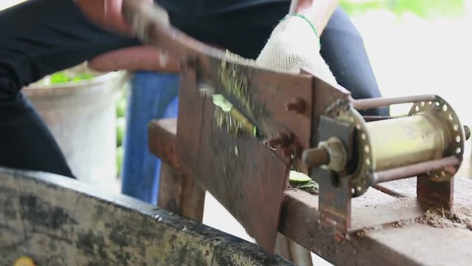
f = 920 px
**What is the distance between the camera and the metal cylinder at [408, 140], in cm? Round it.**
108 cm

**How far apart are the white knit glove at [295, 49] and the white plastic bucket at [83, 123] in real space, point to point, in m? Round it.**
1.00 m

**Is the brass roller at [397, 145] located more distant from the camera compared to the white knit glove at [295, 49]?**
no

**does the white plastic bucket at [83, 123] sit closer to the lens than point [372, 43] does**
yes

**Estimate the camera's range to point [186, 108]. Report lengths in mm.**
1377 mm

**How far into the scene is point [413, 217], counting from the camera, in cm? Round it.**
113 cm

